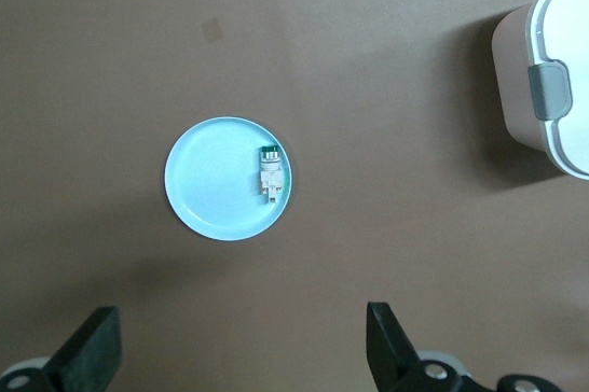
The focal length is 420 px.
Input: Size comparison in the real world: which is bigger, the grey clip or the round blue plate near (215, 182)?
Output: The round blue plate
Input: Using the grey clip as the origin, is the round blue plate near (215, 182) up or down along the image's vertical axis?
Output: Down
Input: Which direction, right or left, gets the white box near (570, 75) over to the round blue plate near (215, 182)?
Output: Left
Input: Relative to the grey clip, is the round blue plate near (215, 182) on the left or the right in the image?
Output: Left
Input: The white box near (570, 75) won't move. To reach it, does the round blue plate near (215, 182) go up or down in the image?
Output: Up
